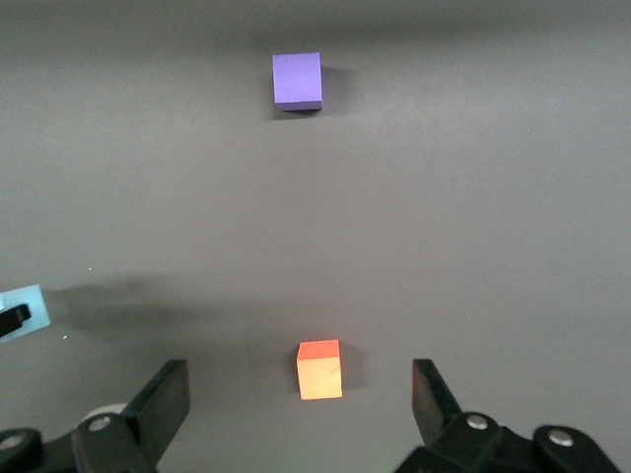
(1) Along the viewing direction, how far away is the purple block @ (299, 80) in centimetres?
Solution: About 48.9 cm
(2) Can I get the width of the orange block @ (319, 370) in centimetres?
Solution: About 6.6 cm
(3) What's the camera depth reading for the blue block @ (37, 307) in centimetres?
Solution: About 54.8 cm
